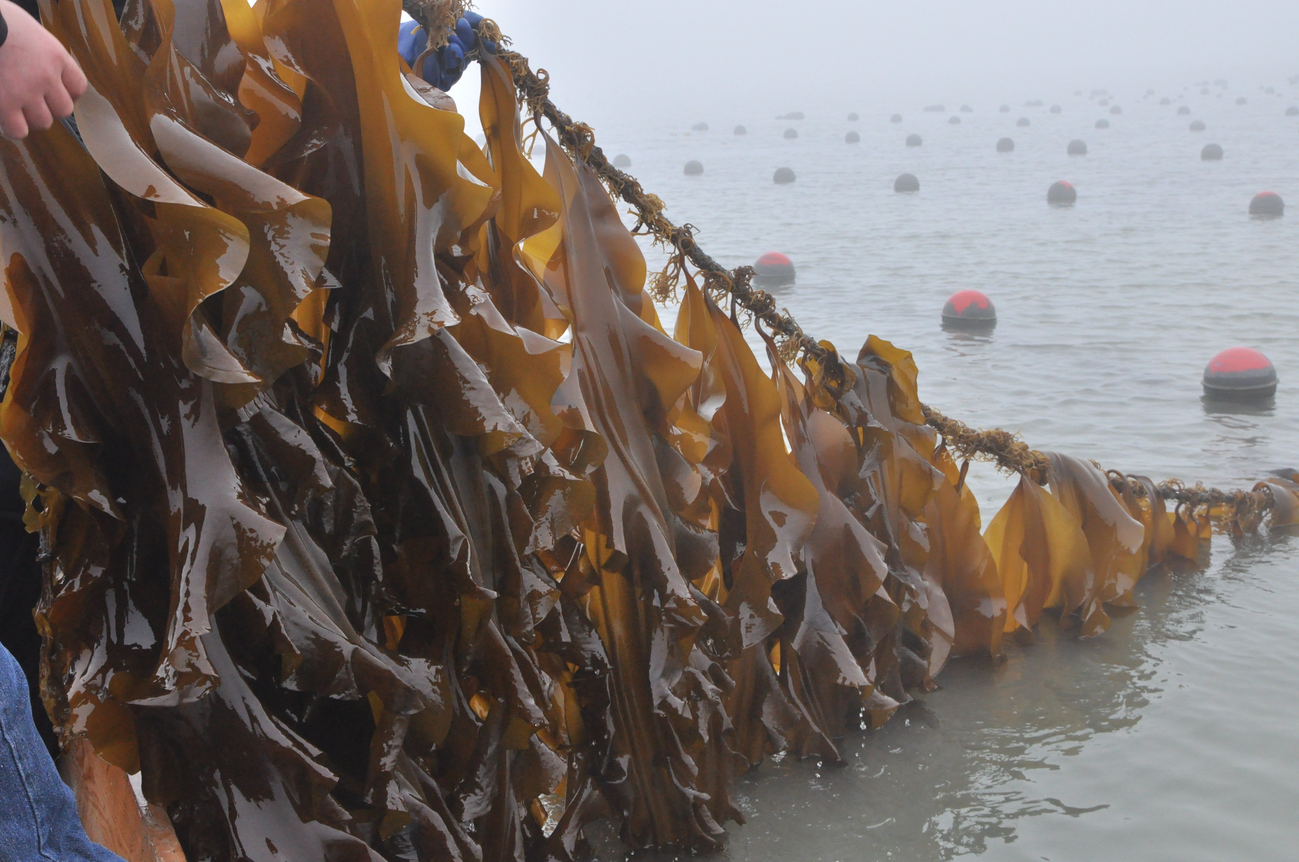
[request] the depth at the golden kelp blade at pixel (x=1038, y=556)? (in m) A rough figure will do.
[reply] Looks like 3.5 m.
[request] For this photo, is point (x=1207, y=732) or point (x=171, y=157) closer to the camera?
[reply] Point (x=171, y=157) sits closer.
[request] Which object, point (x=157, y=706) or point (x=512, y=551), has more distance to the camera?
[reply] Point (x=512, y=551) is further.
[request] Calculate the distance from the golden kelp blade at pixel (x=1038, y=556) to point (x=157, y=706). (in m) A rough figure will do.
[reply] Around 2.1 m, point to point.
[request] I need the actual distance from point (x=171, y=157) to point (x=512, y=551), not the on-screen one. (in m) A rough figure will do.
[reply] Somewhere around 0.8 m.
